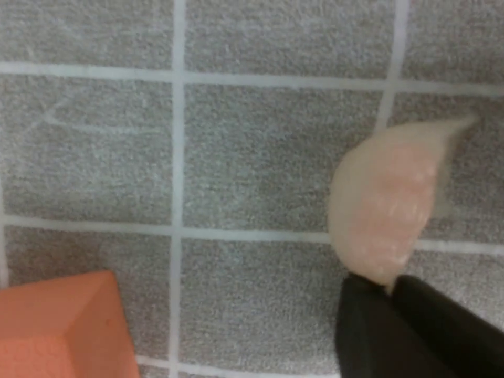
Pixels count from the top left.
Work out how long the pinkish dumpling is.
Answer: Approximately 1.5 in
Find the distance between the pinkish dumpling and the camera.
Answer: Approximately 4.2 in
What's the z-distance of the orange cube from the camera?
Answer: Approximately 3.8 in
